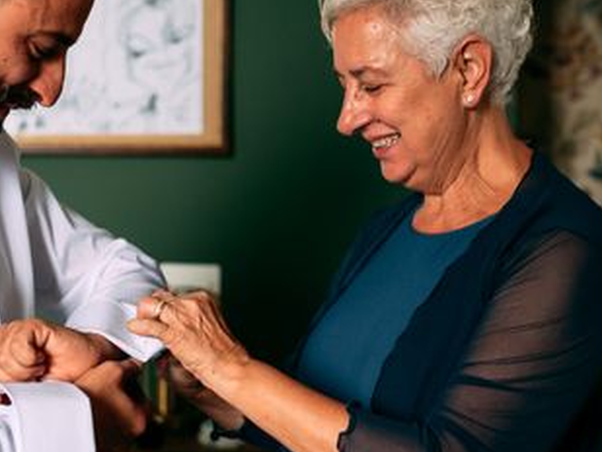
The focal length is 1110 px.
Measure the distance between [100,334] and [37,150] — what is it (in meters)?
1.46

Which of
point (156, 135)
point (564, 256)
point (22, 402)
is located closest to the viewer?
point (22, 402)

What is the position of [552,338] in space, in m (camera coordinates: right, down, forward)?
(0.33, 0.14, 1.45)

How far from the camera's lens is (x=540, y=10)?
3.54 m

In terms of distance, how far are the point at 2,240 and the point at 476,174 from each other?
72cm

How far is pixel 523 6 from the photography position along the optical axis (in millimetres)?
1665

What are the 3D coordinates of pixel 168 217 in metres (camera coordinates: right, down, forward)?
(-0.35, -0.02, 2.97)

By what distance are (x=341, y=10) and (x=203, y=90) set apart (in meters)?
1.25

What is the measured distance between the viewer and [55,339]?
1.40 metres

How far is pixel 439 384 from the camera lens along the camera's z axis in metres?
1.54

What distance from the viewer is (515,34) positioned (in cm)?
166

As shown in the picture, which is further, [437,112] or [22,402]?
[437,112]

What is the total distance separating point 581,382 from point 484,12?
55 cm

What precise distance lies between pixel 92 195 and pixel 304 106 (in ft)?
2.00

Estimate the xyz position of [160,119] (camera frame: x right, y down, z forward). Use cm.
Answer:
(-37, -28, 292)

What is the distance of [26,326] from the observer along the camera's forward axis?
1.37 metres

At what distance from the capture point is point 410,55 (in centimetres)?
164

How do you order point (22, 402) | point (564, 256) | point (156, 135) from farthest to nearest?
point (156, 135) > point (564, 256) > point (22, 402)

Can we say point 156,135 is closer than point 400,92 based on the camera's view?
No

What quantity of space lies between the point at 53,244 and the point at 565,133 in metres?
2.21

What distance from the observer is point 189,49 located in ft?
9.53

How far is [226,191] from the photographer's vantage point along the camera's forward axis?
117 inches
